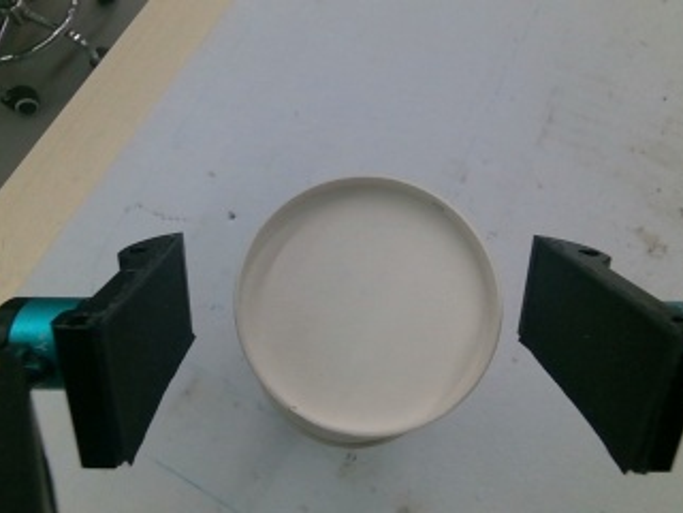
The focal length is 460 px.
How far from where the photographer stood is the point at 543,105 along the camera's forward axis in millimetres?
317

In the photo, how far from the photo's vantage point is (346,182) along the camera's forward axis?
106mm

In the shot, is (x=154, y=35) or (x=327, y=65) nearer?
(x=327, y=65)

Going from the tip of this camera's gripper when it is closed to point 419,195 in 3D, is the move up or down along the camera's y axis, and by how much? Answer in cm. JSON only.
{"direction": "up", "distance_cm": 2.0}

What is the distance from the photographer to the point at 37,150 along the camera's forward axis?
1.055 feet

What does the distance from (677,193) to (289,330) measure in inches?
11.95

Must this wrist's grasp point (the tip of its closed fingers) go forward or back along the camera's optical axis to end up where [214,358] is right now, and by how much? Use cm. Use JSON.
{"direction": "forward", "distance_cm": 14.8}

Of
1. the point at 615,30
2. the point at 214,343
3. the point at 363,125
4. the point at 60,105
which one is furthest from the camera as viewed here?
the point at 60,105

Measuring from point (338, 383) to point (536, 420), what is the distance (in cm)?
20.3

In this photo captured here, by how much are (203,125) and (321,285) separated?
0.241m

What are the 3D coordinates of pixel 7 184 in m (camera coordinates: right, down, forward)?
(-0.238, -0.051, 0.312)

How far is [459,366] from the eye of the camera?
9.8 centimetres

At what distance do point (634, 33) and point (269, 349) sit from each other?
37.1 cm

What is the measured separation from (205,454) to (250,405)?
1.37 inches

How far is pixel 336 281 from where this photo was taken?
103 mm

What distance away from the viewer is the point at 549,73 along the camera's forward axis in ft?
1.067

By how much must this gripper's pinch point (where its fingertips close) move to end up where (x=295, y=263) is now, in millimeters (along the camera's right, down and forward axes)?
(-14, -5, -9)

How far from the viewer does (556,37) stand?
335 millimetres

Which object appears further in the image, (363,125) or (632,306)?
(363,125)

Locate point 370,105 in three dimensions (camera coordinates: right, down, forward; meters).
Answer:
(0.019, -0.102, 0.314)

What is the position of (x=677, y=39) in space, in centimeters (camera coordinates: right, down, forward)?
(23.4, -15.2, 33.7)

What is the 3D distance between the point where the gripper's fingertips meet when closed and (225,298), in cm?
17.5

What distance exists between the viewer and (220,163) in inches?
11.73

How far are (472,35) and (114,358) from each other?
1.117 feet

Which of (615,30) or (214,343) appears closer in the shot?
(214,343)

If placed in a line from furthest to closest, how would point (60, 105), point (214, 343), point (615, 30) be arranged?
point (60, 105)
point (615, 30)
point (214, 343)

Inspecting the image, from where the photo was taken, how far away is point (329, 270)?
0.341 feet
